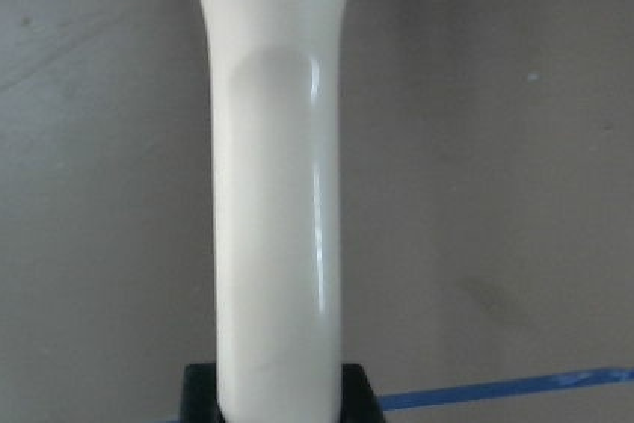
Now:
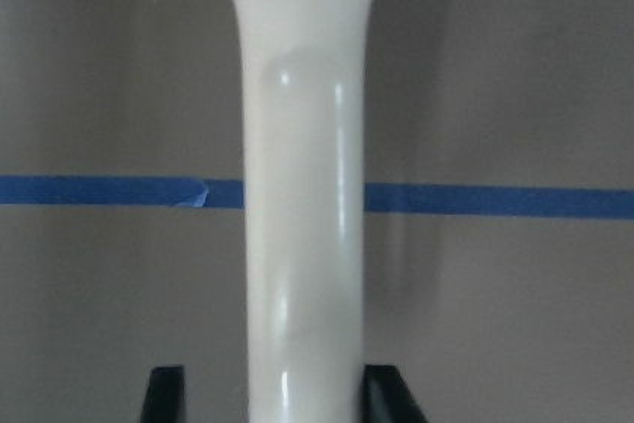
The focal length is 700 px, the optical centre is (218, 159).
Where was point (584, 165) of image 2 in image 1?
[463, 374]
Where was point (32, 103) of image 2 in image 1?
[136, 390]
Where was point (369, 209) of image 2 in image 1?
[343, 416]
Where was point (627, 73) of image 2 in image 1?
[470, 326]
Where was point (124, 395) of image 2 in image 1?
out of view
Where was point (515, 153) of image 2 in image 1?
[420, 374]
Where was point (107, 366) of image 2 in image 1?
out of view
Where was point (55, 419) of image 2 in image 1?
out of view
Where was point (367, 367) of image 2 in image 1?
on the gripper
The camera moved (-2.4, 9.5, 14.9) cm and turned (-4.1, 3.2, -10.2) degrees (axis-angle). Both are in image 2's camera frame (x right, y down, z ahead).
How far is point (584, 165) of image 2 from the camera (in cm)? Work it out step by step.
Match in image 1: (463, 374)
Lens distortion: small
Corrected for the turn = (463, 374) rotated by (4.1, -3.2, 10.2) degrees = (380, 352)
Parallax in x = 380 - 584 = -204 px
Pixels from centre = 380 - 218 = 162 px
Depth = (focal length * move right - pixels from centre * move ahead) / parallax = (700 * (-2.4) - 162 * 14.9) / (-204) = (-1680 - 2413.8) / (-204) = -4093.8 / (-204) = 20.1 cm
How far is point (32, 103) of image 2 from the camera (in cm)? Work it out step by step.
Match in image 1: (136, 390)
Lens distortion: small
Corrected for the turn = (136, 390) rotated by (4.1, -3.2, 10.2) degrees = (63, 317)
Parallax in y = 317 - 103 = 214 px
Pixels from centre = 317 - 159 = 158 px
Depth = (focal length * move down - pixels from centre * move ahead) / parallax = (700 * 9.5 - 158 * 14.9) / 214 = (6650 - 2354.2) / 214 = 4295.8 / 214 = 20.1 cm
